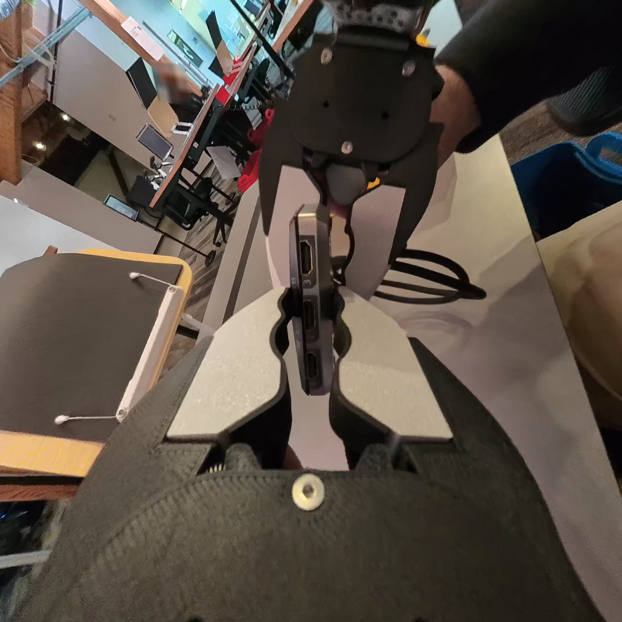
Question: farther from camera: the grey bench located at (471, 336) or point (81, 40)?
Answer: point (81, 40)

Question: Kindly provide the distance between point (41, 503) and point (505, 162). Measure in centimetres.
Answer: around 712.6 centimetres

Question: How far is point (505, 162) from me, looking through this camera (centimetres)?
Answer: around 29.6 centimetres

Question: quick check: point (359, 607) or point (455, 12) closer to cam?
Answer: point (359, 607)

